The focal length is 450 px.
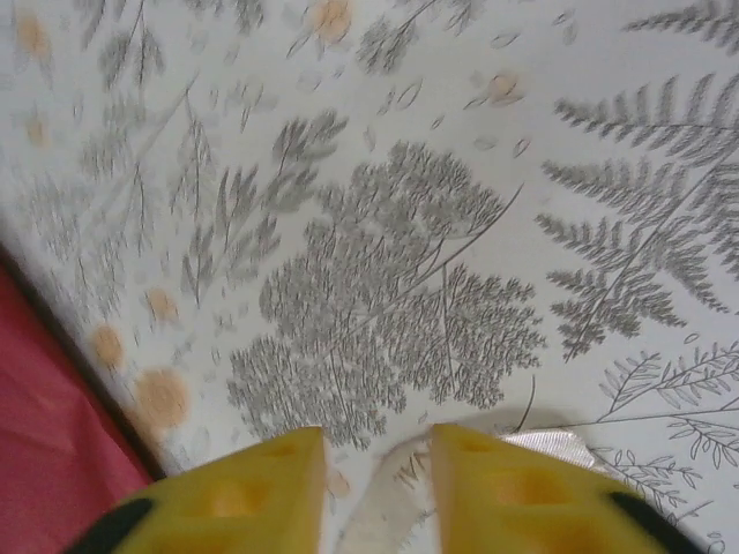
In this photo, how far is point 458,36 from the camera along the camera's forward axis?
5.96 inches

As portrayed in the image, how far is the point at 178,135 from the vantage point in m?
0.189

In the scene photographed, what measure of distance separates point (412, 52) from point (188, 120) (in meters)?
0.096

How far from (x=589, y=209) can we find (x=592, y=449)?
9.3 centimetres

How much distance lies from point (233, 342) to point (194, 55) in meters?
0.122

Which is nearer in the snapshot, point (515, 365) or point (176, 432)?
point (515, 365)

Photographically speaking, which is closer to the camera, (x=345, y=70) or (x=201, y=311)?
(x=345, y=70)

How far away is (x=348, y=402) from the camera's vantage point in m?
0.198

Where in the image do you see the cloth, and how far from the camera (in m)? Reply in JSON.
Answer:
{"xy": [405, 289], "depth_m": 0.178}

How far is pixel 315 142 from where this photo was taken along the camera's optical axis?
0.570 feet

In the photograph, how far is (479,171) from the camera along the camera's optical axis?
0.160 metres

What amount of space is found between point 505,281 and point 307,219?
0.264 feet

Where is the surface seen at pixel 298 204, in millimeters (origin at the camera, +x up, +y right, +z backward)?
(29, -30, -182)

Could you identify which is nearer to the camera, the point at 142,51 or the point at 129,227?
the point at 142,51

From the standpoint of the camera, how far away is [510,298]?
0.550ft

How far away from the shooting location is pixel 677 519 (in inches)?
6.70

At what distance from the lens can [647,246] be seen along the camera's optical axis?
0.151 metres

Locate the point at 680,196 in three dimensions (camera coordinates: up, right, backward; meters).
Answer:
(0.026, 0.100, -0.145)
